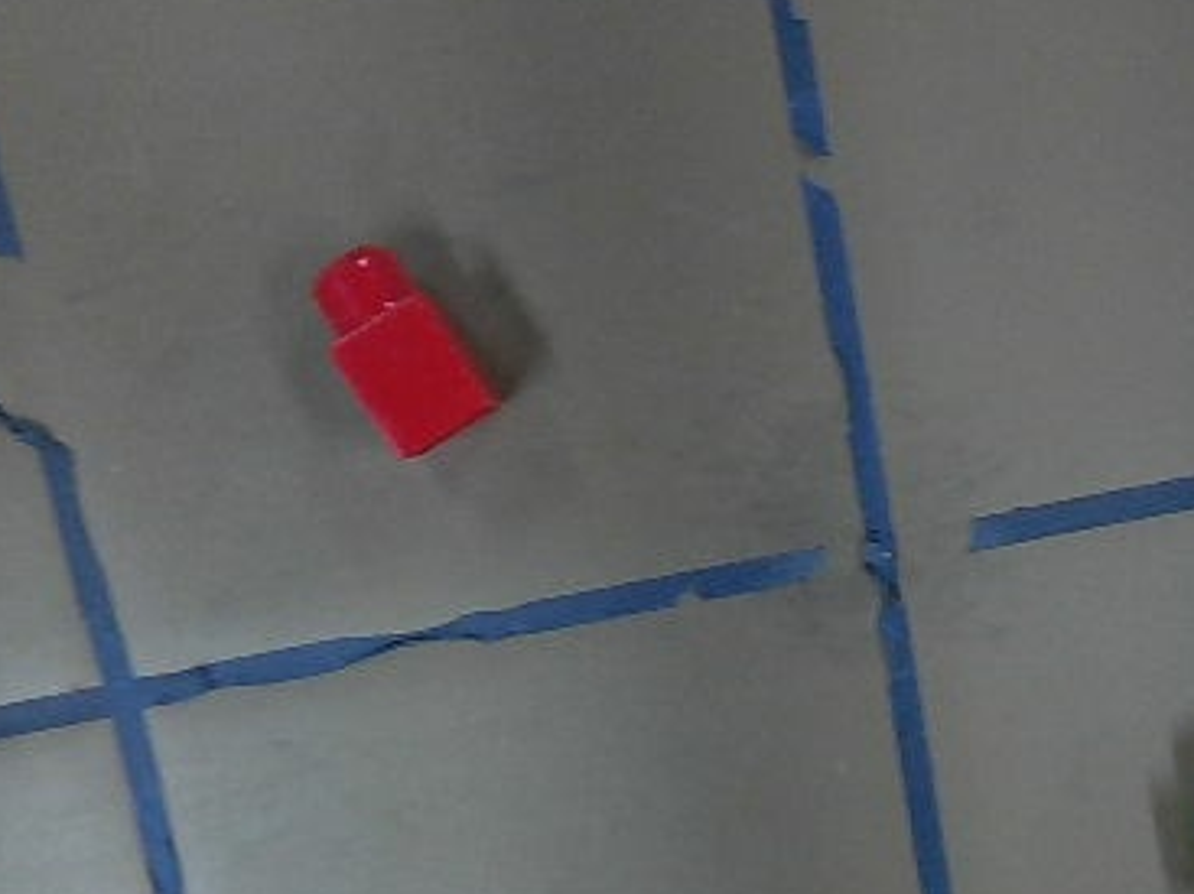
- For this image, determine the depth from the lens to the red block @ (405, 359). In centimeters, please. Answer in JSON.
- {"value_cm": 42.1}
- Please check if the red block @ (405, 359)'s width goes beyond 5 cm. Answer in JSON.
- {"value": false}
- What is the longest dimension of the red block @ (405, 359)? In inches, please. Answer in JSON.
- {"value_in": 2.3}
